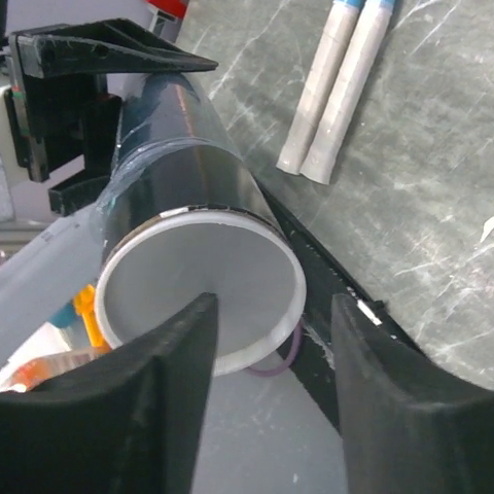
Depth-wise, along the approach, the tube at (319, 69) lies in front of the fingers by 12.1 inches.
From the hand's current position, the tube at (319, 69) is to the right.
